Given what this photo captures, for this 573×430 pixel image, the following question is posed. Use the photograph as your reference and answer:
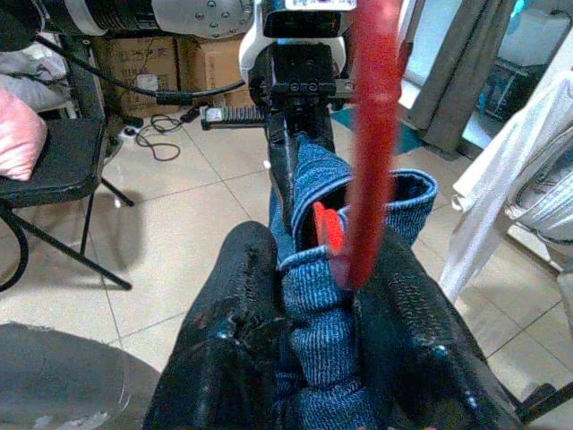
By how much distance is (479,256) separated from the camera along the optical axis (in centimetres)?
71.2

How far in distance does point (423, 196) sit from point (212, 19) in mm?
196

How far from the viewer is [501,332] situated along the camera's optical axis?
1.056 metres

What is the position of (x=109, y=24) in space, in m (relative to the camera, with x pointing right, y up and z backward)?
(-0.118, 0.124, -0.238)

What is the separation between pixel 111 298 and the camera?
100.3 centimetres

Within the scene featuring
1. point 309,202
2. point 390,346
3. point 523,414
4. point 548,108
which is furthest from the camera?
point 523,414

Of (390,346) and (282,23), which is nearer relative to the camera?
(390,346)

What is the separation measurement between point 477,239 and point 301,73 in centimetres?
60.7

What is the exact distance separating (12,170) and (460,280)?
1.041 meters

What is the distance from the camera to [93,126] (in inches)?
40.42

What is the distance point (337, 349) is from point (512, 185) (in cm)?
65.4

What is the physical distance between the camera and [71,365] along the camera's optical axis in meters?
0.289

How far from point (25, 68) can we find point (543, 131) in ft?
5.066

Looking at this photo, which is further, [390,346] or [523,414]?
[523,414]

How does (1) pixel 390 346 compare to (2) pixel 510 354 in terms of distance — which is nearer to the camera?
(1) pixel 390 346

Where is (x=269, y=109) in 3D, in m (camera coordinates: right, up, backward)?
(-0.010, 0.057, -0.202)

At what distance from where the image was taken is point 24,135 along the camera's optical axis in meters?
0.872

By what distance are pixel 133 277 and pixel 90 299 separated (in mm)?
124

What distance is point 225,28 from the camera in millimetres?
232

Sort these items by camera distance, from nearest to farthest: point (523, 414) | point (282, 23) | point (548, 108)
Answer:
point (282, 23) → point (548, 108) → point (523, 414)

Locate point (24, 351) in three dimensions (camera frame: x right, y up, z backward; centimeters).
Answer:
(-19.1, -10.2, -26.1)

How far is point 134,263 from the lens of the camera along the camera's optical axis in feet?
3.587

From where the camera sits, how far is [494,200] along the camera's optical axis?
0.598 metres
